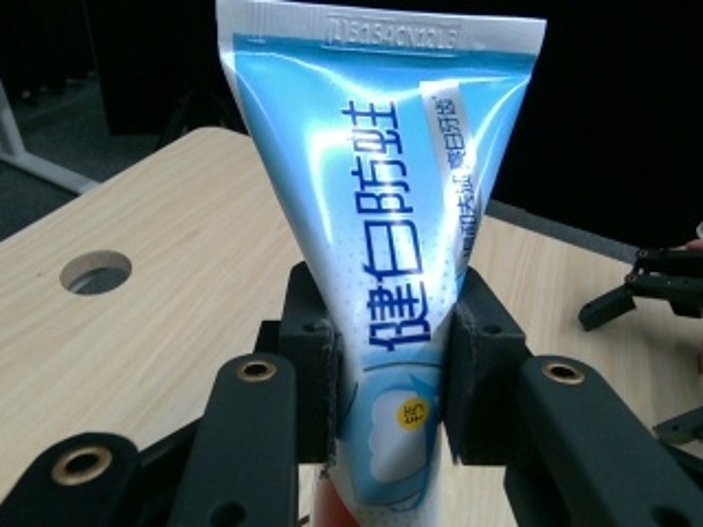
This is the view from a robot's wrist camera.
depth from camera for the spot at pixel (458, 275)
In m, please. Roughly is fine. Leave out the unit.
0.09
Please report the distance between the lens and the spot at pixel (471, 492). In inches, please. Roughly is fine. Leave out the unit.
10
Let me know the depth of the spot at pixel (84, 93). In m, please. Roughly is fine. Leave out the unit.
1.99
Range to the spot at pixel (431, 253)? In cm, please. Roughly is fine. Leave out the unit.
9
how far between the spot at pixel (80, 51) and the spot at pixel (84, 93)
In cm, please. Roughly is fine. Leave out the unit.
22
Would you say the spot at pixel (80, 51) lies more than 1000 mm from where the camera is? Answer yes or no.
yes
